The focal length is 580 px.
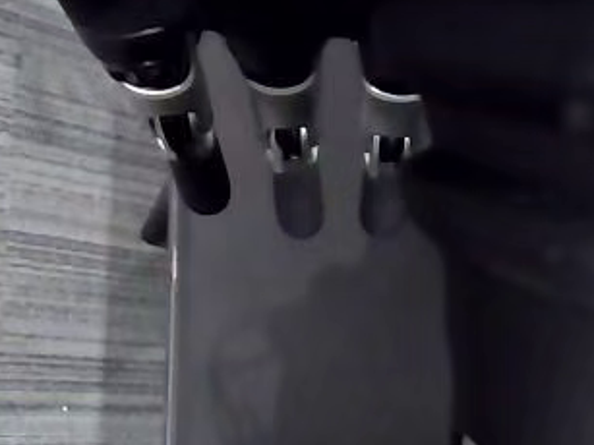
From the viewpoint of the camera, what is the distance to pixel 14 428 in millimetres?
572

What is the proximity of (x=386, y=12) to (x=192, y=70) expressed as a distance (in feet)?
0.205

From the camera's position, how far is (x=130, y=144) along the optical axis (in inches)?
26.77

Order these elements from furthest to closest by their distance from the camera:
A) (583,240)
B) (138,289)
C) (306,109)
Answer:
(138,289)
(306,109)
(583,240)

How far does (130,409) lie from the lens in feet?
2.001

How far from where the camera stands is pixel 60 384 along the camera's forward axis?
1.951ft

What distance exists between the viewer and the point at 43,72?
667 mm

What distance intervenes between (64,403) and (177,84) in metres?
0.554

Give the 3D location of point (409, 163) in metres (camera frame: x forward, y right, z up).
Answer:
(0.059, 0.011, 0.006)

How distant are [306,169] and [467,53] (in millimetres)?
127

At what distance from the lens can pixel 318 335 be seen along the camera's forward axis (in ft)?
0.816

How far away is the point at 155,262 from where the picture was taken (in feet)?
2.155

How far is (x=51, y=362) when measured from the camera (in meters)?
0.597

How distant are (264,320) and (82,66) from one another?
1.547ft

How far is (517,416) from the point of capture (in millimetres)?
55

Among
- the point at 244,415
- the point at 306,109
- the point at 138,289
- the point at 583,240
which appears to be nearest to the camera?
the point at 583,240

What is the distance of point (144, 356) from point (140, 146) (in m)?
0.223

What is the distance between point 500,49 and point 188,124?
9.5 cm

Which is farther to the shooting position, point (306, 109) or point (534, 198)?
point (306, 109)

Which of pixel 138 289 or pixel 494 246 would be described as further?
pixel 138 289

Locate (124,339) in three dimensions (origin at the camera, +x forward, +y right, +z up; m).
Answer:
(0.625, -0.171, -0.121)

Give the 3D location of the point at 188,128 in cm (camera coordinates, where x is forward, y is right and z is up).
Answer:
(13.4, -2.2, 1.9)

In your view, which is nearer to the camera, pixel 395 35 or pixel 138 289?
pixel 395 35
